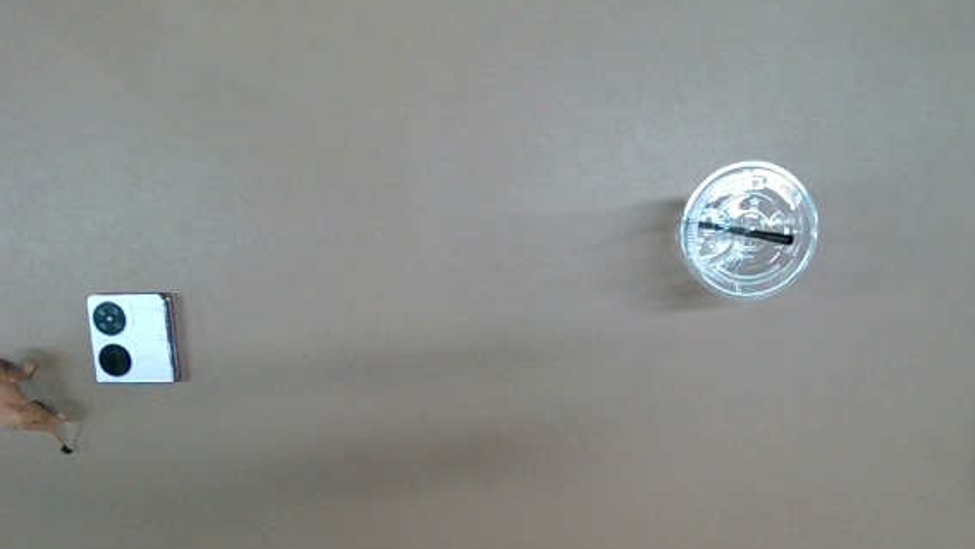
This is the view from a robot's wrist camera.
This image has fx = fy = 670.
- object width the phone located at (131,327) (inches): 3
